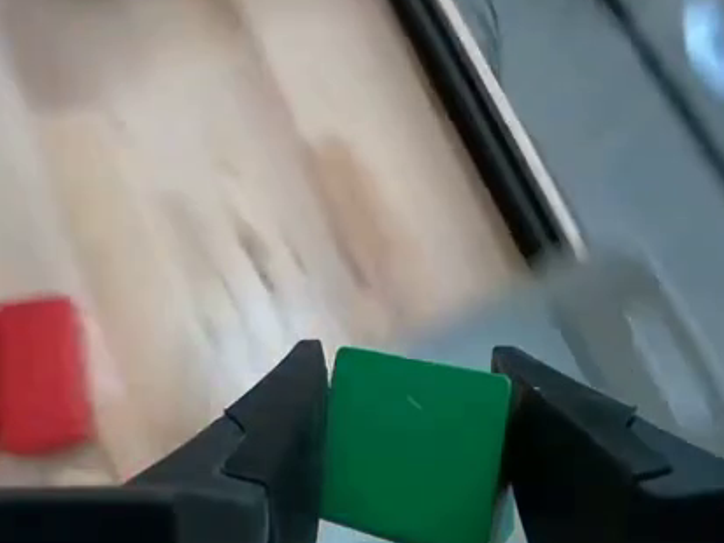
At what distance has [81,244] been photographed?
0.908ft

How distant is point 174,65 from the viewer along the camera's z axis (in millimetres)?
321

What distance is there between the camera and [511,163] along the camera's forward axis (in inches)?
13.69

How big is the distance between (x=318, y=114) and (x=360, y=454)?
276 millimetres

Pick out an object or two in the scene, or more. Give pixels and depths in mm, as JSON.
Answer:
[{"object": "green block", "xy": [416, 449], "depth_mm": 88}, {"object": "counter", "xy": [228, 216], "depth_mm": 302}]

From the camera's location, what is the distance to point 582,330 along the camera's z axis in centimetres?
31.2

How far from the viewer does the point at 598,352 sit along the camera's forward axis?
0.31 meters

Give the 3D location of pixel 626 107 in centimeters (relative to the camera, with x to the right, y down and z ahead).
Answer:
(76.0, -47.0, 162.5)

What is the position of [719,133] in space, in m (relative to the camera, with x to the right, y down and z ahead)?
(1.075, -0.414, 1.698)

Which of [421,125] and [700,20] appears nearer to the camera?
[421,125]

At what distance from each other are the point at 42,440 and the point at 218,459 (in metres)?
0.20

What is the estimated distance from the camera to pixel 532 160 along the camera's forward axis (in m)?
0.36

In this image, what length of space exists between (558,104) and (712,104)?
567 mm

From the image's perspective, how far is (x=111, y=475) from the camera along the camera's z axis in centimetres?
24.9

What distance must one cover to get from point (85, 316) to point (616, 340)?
26.4 centimetres

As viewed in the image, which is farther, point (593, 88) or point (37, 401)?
point (593, 88)

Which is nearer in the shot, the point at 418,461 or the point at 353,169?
the point at 418,461

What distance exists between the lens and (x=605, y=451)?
65 mm
